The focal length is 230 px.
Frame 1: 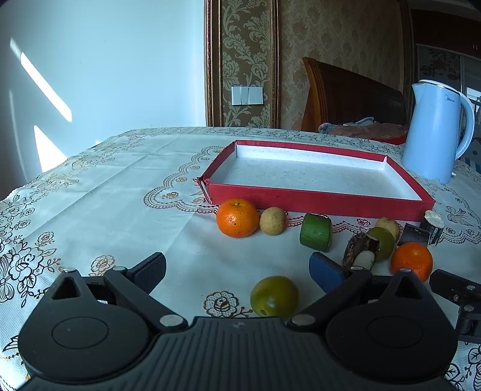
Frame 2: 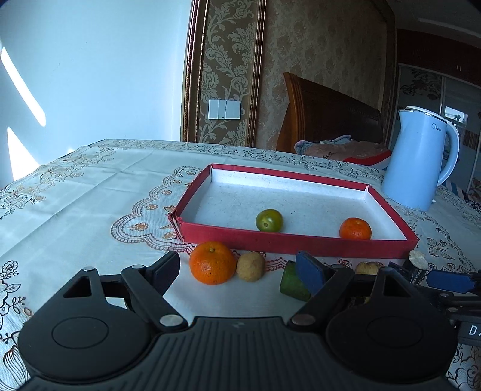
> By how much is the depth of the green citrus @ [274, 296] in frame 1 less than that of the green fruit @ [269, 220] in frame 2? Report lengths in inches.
5.2
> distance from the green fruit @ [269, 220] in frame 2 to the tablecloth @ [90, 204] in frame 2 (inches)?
10.8
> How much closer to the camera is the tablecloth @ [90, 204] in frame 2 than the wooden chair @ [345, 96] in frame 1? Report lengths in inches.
38.8
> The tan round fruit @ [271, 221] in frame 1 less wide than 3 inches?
yes
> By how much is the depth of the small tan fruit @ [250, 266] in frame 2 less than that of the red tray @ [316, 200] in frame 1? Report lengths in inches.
1.9
